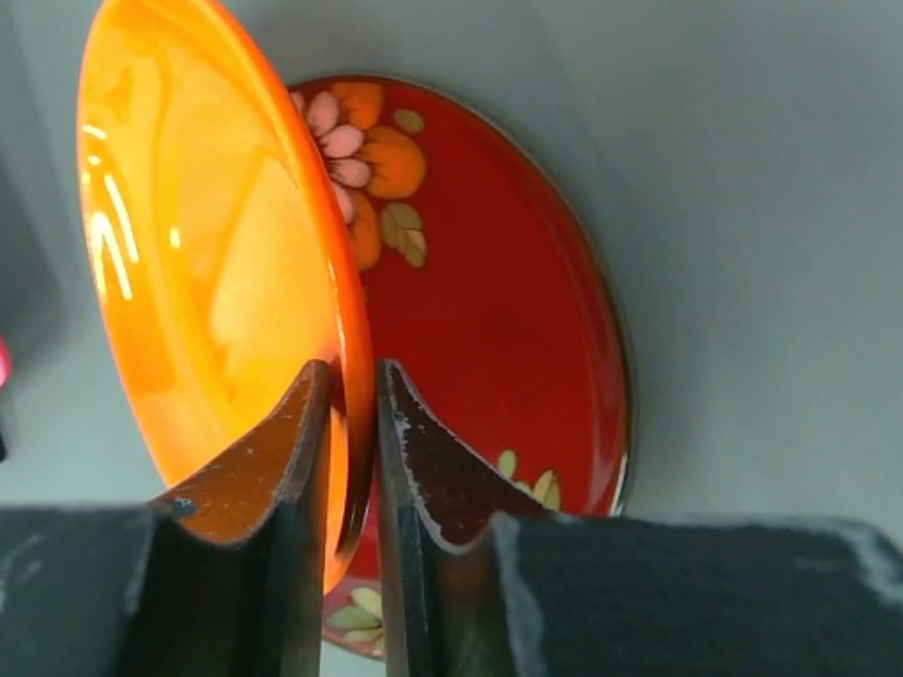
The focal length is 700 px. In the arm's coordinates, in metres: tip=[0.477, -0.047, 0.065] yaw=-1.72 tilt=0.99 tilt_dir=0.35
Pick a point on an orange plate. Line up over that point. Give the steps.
Orange plate: at (221, 260)
Where the gripper would land: (425, 356)
Offset right in the image ≈ -0.061 m
Offset up in the image ≈ 0.022 m
Image right, in the arm's axes = (cos(yaw), sin(yaw)) = (cos(-1.72), sin(-1.72)) = (-0.149, -0.989)
Image up, in the arm's axes = (-sin(yaw), cos(yaw)) = (0.989, -0.149)
Move = offset right · image right + offset up · image up = -0.061 · (-0.149, -0.989) + 0.022 · (0.989, -0.149) = (0.031, 0.057) m
New position = tip + move = (0.477, -0.047) + (0.031, 0.057) = (0.508, 0.010) m
Distance to move = √(0.031² + 0.057²) = 0.065 m
Lined up already (within 0.02 m)? 0.065 ≥ 0.02, so no
